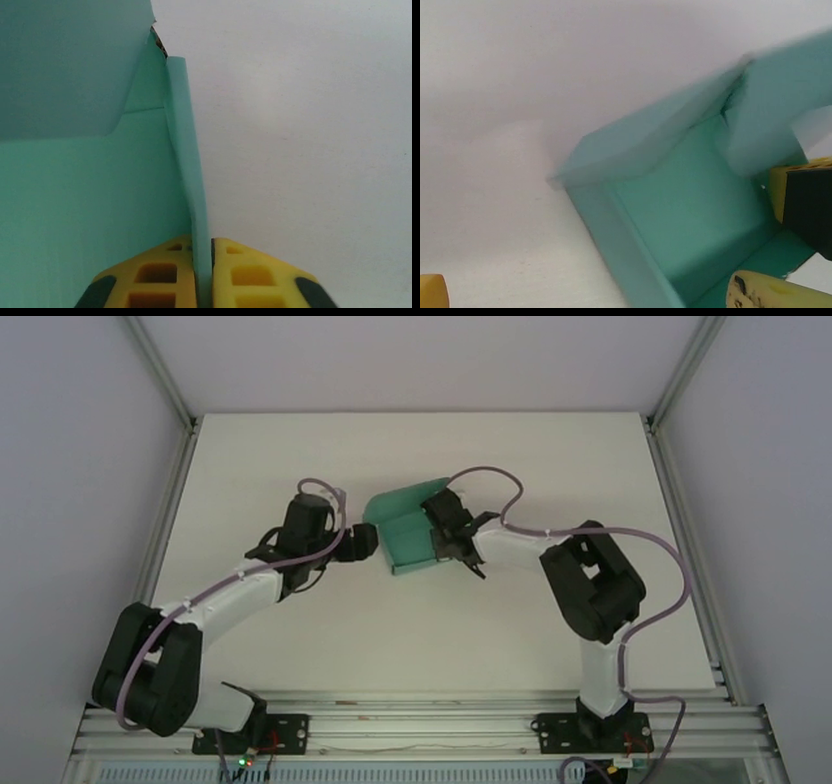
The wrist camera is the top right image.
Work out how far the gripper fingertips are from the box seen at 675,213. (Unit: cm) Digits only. 15
